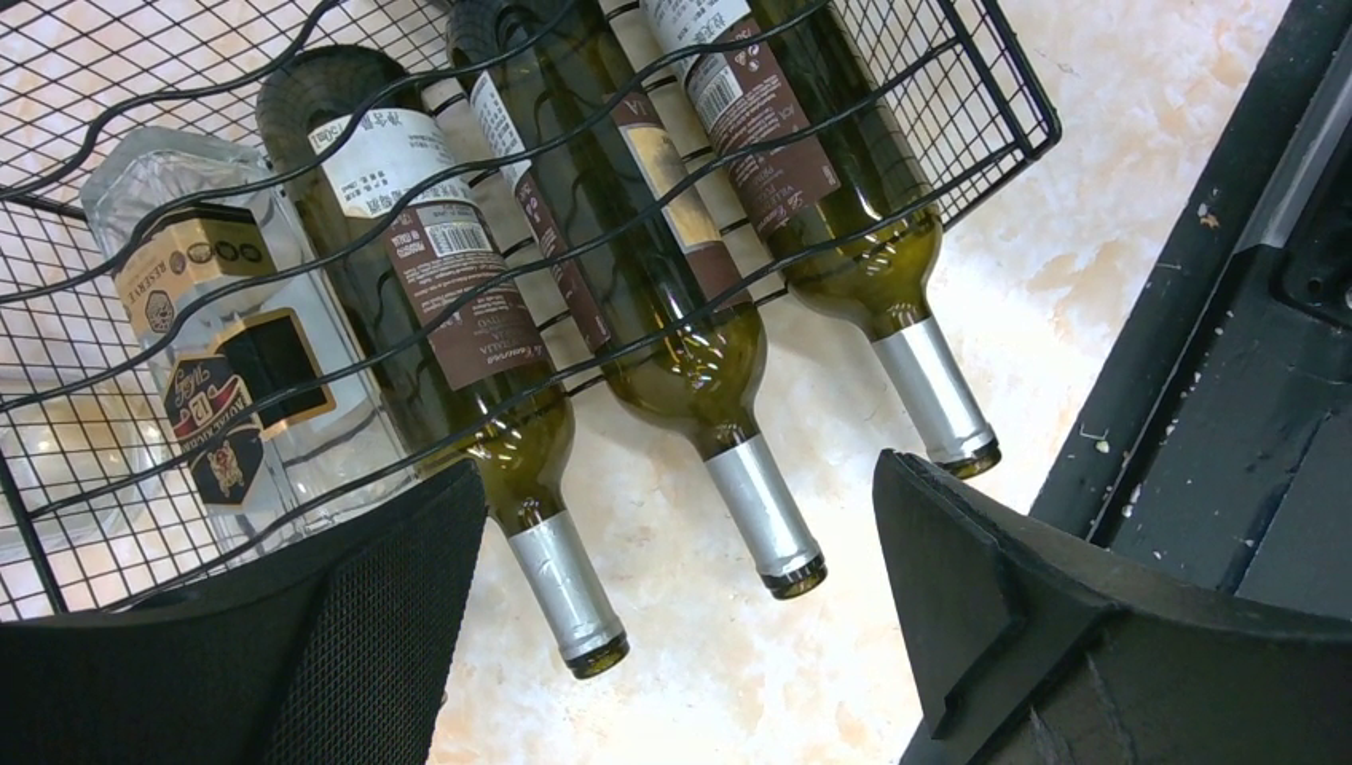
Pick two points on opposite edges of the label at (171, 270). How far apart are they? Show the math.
Physical size ~ 6.6 cm
Edge pixels: (119, 299), (256, 223)
Size in pixels = sqrt((256 - 119)**2 + (299 - 223)**2) = 157 px
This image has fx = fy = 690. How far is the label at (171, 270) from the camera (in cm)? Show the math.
Depth = focal length * physical size / size in pixels = 690 * 6.6 / 157 = 29.0 cm
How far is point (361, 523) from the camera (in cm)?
10.2
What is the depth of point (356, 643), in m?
0.088
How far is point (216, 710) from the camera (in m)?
0.061
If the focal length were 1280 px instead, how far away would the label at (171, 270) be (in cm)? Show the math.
Depth = focal length * physical size / size in pixels = 1280 * 6.6 / 157 = 53.8 cm
